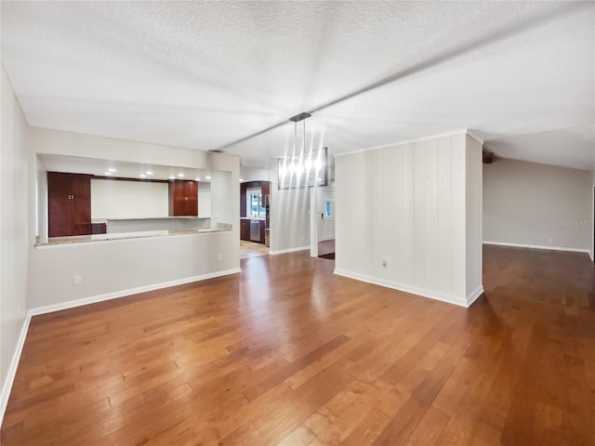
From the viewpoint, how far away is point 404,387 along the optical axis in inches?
77.6

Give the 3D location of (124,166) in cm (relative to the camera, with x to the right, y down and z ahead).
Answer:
(-303, -98, 458)

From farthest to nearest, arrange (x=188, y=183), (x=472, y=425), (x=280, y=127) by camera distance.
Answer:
(x=188, y=183), (x=280, y=127), (x=472, y=425)

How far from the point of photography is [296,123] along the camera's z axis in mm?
3111

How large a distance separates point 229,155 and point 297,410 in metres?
4.45

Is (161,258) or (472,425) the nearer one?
(472,425)

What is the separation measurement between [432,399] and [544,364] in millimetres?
1230

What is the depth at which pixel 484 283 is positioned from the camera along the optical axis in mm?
4527

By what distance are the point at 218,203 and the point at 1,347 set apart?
13.6 ft

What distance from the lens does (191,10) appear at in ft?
4.32

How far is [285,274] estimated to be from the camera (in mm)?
5242

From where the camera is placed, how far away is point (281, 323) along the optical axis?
3037 mm

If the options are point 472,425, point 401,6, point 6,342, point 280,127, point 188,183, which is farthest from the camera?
point 188,183

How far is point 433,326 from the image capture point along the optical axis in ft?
9.71

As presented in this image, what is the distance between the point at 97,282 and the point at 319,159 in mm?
3564

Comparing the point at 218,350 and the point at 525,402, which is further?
the point at 218,350

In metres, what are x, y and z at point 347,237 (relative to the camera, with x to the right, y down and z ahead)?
(0.95, 0.28, 5.04)

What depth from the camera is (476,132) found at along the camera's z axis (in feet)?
11.5

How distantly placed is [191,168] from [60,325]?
9.37ft

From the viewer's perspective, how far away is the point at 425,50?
1.65 meters

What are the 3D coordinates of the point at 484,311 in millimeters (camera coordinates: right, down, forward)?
(2405, 1140, 3369)

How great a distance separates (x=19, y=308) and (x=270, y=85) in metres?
3.16

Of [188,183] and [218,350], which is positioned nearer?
[218,350]
